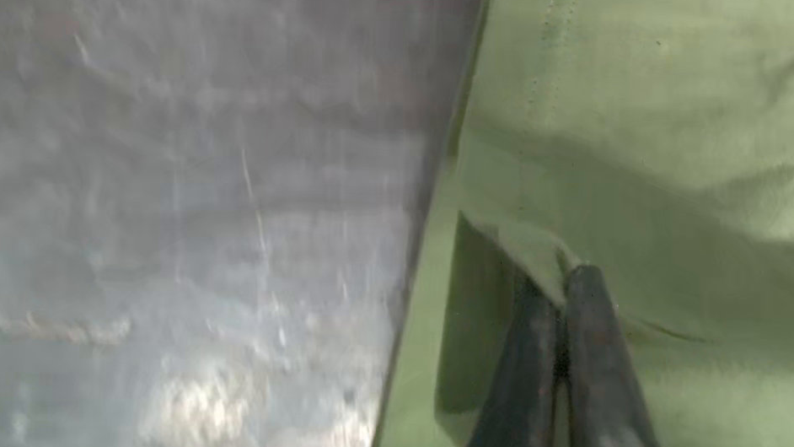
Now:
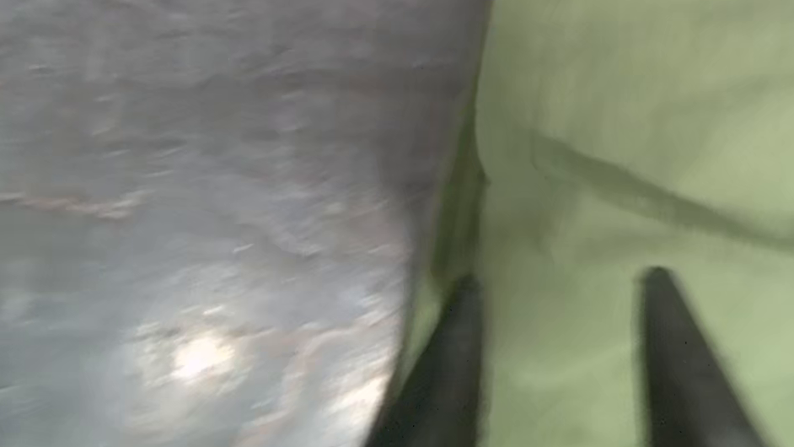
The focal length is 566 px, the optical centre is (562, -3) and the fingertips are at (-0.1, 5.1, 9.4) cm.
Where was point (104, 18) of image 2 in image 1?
[102, 157]
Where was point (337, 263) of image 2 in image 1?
[311, 374]
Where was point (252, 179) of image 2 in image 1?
[234, 298]
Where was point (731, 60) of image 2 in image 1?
[711, 161]
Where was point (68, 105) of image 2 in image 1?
[70, 239]
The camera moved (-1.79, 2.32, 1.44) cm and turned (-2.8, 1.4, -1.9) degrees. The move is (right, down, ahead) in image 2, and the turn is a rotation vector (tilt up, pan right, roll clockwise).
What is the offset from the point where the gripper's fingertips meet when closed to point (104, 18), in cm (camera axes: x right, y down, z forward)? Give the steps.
Same point in image 1: (102, 157)
Lens distortion: small, but non-square pixels can throw off triangulation
Depth by eye: about 12.9 cm
Right of the camera = (x - centre x) * depth / focal length = (104 - 562) * 12.9 / 566 = -10.4 cm
Down from the camera = (y - centre y) * depth / focal length = (18 - (-3)) * 12.9 / 566 = 0.5 cm
From the fingertips = (right, down, depth) - fingertips = (-10.4, 0.5, 12.9) - (-0.1, 5.1, 9.4) = (-10.3, -4.6, 3.5) cm
Is that point where the fingertips would close? no
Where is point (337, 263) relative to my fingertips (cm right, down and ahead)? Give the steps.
Same point in image 1: (311, 374)
Lens distortion: small, but non-square pixels can throw off triangulation
Depth by eye: about 13.8 cm
Right of the camera: about -5.5 cm
Down from the camera: about 6.1 cm
From the fingertips = (right, down, depth) - fingertips = (-5.5, 6.1, 13.8) - (-0.1, 5.1, 9.4) = (-5.4, 1.0, 4.4) cm
Is that point where the fingertips would close? no
